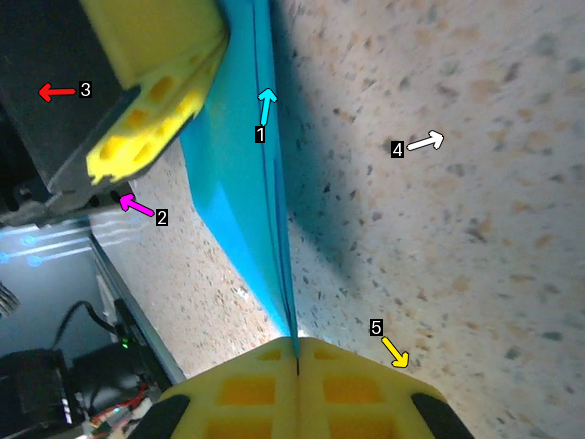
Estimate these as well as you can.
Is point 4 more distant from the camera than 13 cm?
No
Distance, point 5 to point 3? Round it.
11 cm
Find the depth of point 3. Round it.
9 cm
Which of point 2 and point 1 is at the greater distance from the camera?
Point 2
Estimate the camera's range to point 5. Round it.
9 cm
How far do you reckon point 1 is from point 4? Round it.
5 cm
